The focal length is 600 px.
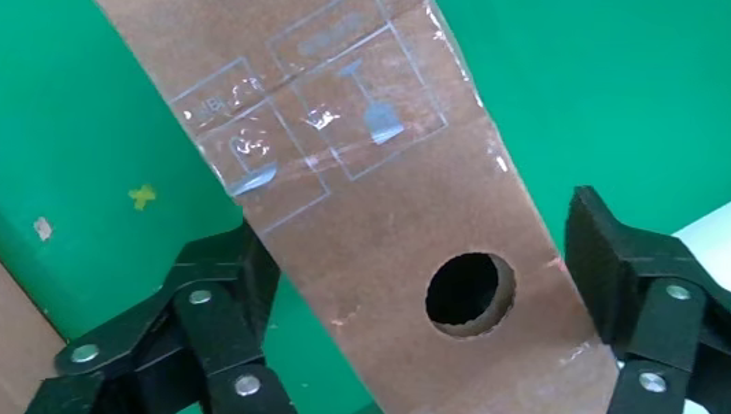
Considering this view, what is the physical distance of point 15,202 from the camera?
0.352 meters

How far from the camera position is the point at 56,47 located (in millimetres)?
325

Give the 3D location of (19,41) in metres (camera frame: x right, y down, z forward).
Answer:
(-0.184, -0.089, 0.321)

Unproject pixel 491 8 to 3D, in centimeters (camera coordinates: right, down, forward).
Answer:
(7.4, -11.7, 34.5)

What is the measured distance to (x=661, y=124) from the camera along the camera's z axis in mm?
383

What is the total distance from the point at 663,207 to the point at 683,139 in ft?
0.159

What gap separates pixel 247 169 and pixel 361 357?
0.050 metres

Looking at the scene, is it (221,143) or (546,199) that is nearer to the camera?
(221,143)

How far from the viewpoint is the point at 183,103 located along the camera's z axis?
12.0 cm

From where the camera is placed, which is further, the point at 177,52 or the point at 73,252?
the point at 73,252

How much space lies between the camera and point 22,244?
361 millimetres

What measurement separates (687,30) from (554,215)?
0.143m

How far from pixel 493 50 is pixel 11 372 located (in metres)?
0.333

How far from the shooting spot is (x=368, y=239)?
12.9 centimetres

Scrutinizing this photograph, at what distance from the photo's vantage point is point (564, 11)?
1.153 feet

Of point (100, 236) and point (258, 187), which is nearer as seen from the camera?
point (258, 187)

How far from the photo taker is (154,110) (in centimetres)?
34.4

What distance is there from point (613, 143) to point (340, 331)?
308 millimetres

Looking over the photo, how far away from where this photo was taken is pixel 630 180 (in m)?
0.393

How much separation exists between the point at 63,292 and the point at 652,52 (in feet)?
1.302

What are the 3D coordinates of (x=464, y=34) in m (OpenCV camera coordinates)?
(0.059, -0.102, 0.348)
